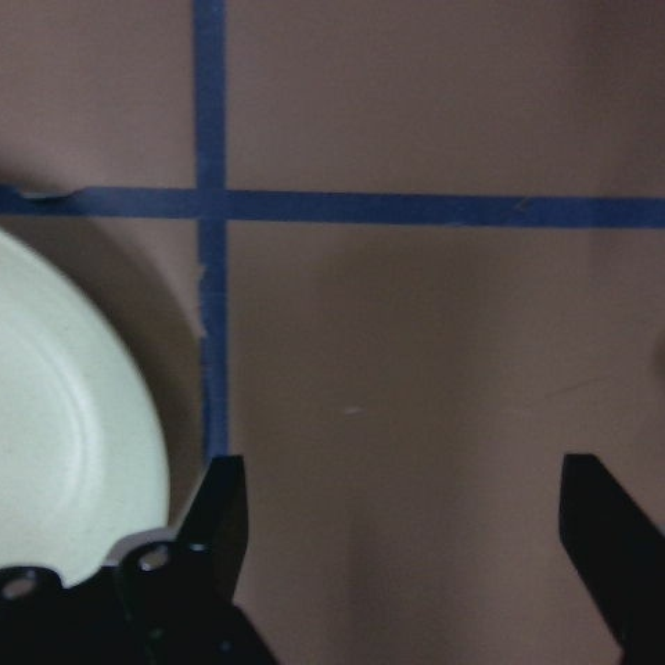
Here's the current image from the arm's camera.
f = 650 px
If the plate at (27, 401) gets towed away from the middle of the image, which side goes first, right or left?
Left.
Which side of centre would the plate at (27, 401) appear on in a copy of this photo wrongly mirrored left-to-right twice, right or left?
Left.
